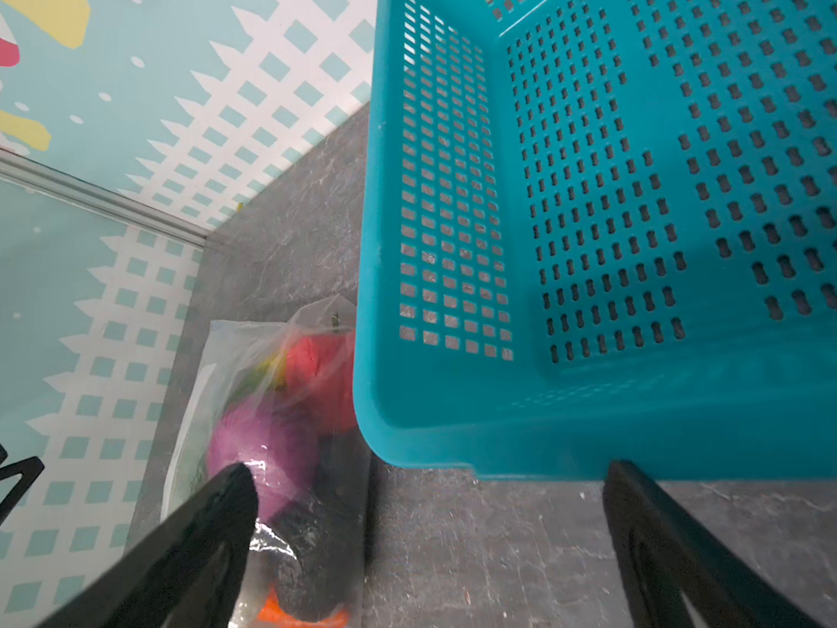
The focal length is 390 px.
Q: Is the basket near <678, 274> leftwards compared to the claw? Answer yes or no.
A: no
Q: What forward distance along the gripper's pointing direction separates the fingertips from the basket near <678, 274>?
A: 10.4cm in the pointing direction.
